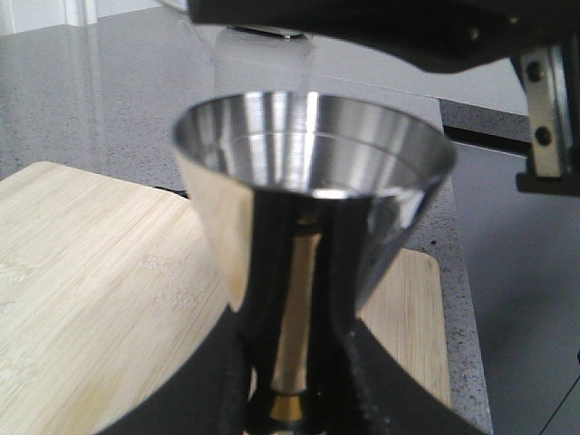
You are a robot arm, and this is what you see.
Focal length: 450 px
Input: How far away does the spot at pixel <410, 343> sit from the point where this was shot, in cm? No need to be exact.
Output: 21 cm.
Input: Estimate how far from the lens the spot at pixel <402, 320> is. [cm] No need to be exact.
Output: 22 cm.
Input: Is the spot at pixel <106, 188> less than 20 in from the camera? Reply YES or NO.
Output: YES.
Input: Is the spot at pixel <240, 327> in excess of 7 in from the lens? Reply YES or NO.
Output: NO.
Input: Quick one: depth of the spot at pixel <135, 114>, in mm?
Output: 465 mm.
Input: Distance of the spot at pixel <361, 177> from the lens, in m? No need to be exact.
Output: 0.11 m.
